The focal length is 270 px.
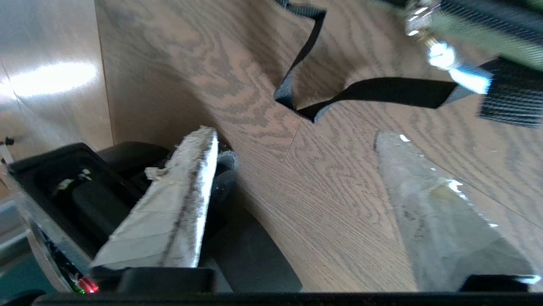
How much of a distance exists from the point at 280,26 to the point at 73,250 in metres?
0.337

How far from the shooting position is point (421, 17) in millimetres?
115

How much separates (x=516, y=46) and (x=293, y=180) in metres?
0.330

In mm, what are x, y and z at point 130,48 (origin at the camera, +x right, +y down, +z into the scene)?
(-261, -194, 495)

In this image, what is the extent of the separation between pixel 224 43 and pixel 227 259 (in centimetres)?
29.2

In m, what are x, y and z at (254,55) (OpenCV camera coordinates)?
(-0.024, -0.129, 0.353)

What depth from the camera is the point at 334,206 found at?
0.397 metres

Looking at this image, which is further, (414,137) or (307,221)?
(307,221)

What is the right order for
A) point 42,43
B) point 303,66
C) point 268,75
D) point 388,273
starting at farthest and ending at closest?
point 42,43 > point 388,273 > point 268,75 > point 303,66

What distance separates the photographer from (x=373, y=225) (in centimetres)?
37.3

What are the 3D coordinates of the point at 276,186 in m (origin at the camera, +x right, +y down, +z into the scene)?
(0.005, 0.052, 0.448)

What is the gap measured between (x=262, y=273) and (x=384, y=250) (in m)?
0.176

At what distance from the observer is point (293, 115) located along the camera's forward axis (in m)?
0.364

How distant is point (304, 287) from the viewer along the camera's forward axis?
0.536 meters

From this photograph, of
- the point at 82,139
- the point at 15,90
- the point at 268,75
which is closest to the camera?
the point at 268,75

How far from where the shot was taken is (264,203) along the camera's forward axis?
48.7cm

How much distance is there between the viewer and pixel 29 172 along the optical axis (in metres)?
0.305

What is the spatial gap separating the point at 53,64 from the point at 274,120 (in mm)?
689

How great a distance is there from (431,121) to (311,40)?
14.4cm

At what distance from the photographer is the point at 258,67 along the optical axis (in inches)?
14.11

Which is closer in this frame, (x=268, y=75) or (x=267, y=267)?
(x=268, y=75)

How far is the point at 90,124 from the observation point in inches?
29.87

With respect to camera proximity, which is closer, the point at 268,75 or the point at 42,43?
the point at 268,75
